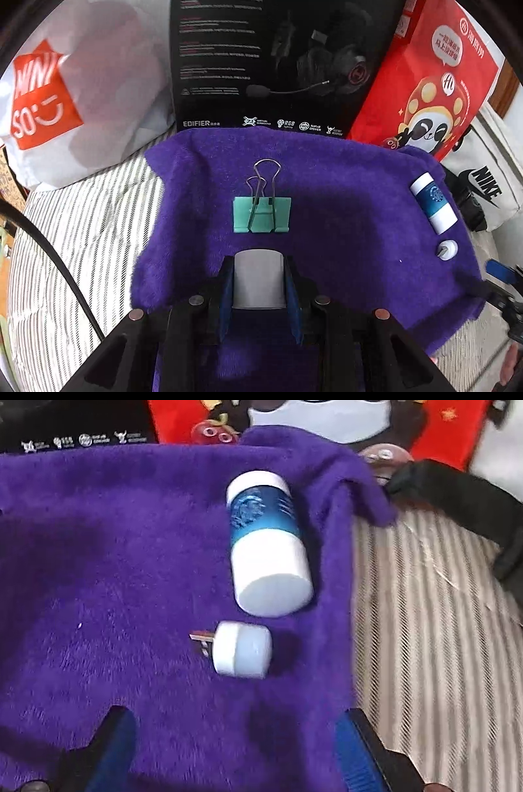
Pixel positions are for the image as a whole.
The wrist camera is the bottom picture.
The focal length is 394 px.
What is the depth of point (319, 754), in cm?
14.2
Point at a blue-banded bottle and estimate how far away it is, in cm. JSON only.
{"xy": [267, 550], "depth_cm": 17.6}
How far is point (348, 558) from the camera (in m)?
0.176
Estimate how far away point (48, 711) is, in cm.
17.8
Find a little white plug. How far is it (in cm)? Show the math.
Pixel: (242, 649)
Endpoints: (230, 622), (230, 676)
Size in pixels = 676 − 622 = 54 px
True size ≈ 2.4 cm
Distance = focal length × true size ÷ size in pixels = 394 × 2.4 ÷ 54 = 17.5 cm
